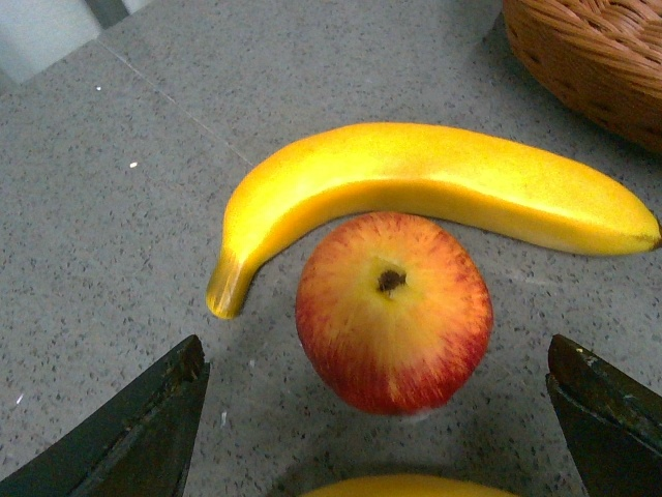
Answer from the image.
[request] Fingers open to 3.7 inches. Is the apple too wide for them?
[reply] no
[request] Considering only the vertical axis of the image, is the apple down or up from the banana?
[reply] down
